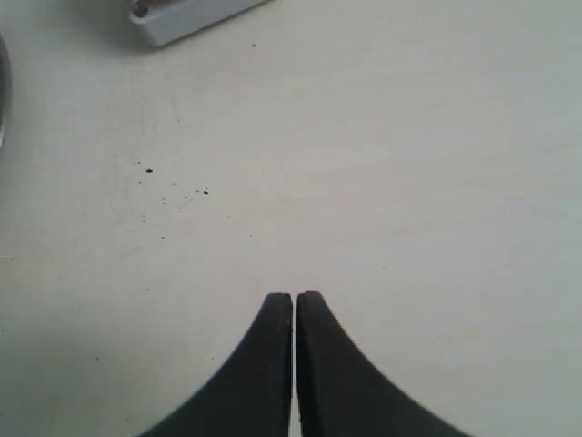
Which is nearer to us in this shot, the spot at (271,357) or the spot at (189,331)? -> The spot at (271,357)
Which is nearer to us in this shot, the spot at (95,51) or the spot at (375,336)? -> The spot at (375,336)
Which is nearer to us in this shot, the spot at (301,87) or the spot at (386,302)? -> The spot at (386,302)
Could you estimate how far the spot at (446,305) is from the camera? -> Roughly 18.2 cm
How far apart, point to point, are the spot at (386,302) and the spot at (271,357)? -> Roughly 11.4 cm
